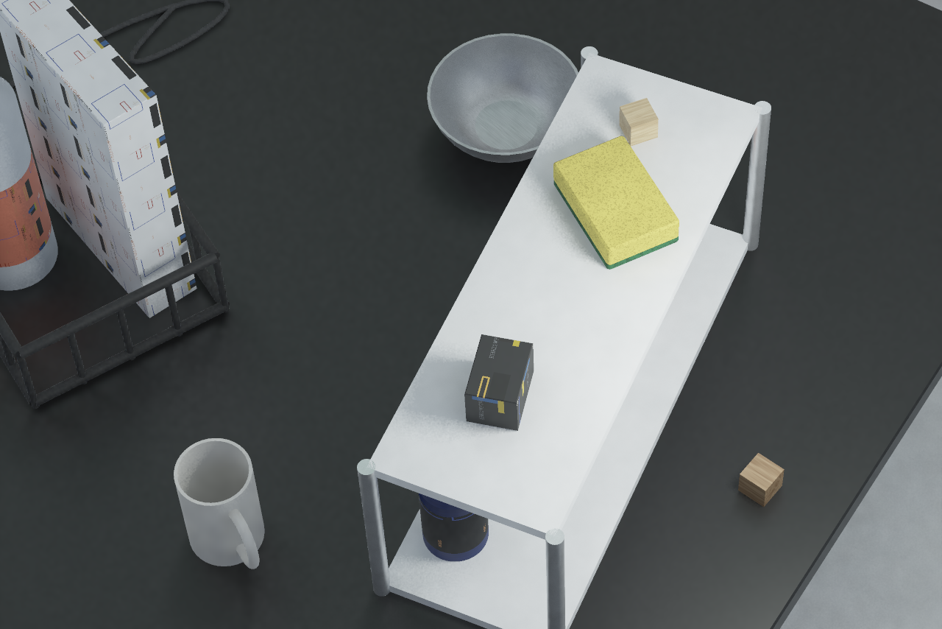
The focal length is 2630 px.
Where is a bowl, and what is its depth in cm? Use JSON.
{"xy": [500, 95], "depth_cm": 270.4}
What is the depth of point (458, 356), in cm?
227.4
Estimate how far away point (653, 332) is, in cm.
228.1
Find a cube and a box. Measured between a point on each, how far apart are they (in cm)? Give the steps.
Cube: pixel (761, 479), depth ≈ 240.8 cm
Box: pixel (499, 382), depth ≈ 220.5 cm
Gap across the image ≈ 26.0 cm
Depth gap = 240.8 − 220.5 = 20.3 cm
Distance = √(gap across the image² + depth gap²) = √(26.0² + 20.3²) = 33.0 cm
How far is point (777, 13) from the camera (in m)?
2.761
